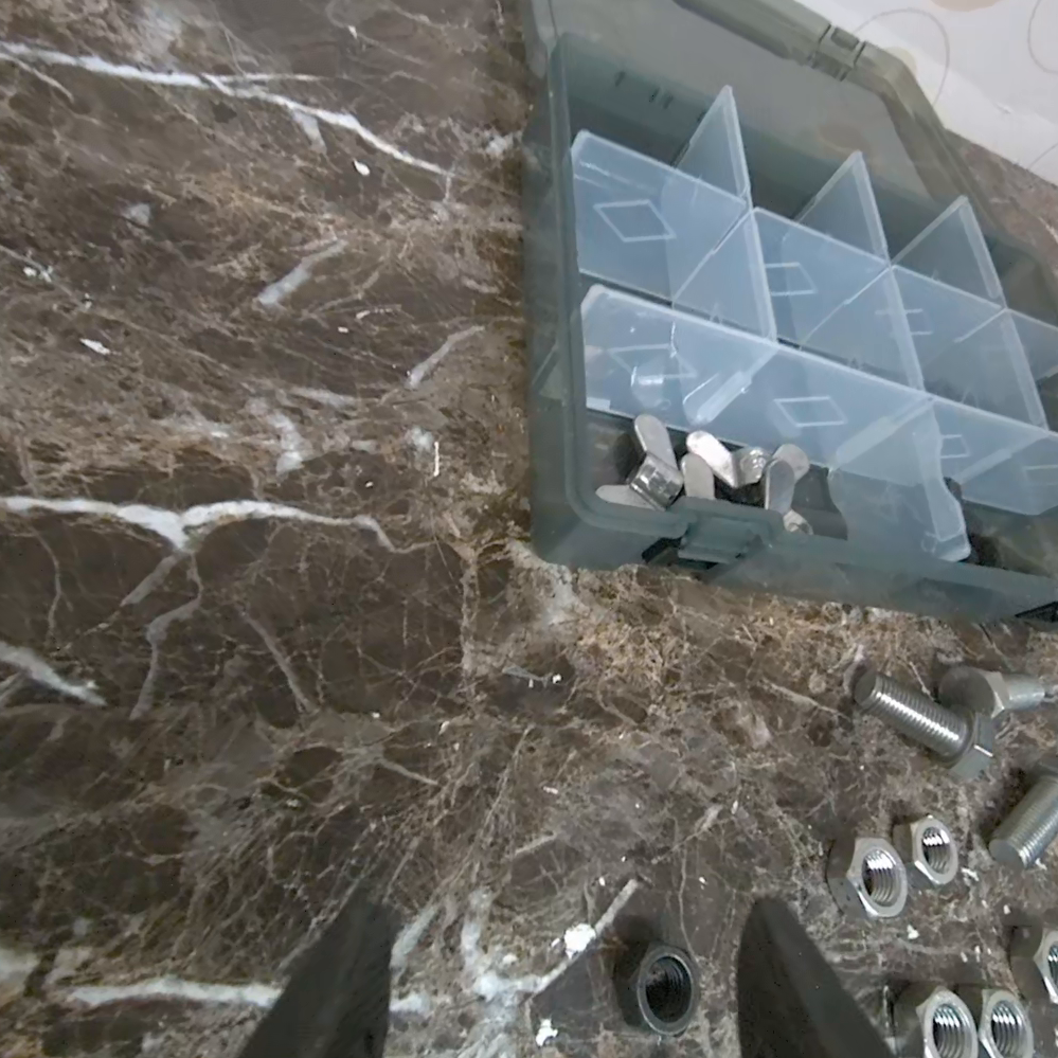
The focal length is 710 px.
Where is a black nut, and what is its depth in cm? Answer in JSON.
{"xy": [657, 970], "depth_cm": 20.4}
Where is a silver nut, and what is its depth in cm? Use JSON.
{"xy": [868, 873], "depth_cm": 25.1}
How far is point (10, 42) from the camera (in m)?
0.233
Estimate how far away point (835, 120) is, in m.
0.453
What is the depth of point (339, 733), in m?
0.197
